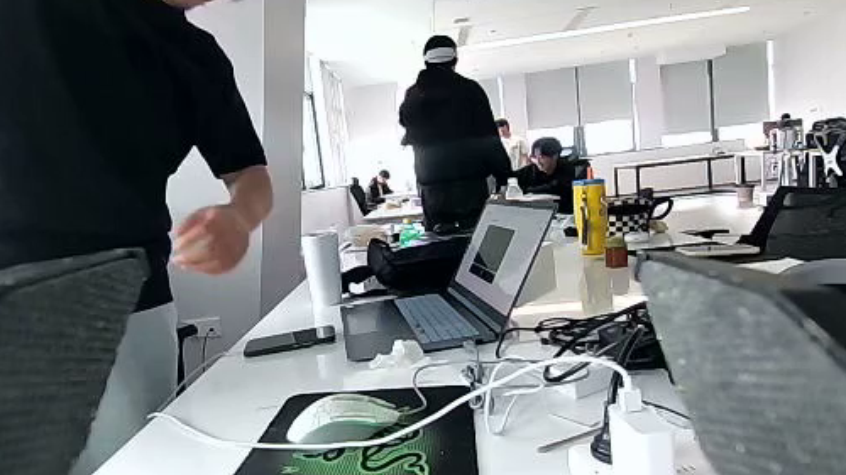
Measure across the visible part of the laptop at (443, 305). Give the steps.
True size: about 34.3 cm
Opposite edges: (368, 359), (546, 233)
Size in pixels = sqrt((546 - 368)^2 + (359 - 233)^2) = 218 px
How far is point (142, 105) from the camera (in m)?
0.79
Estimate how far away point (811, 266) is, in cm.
65.3
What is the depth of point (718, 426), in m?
0.07
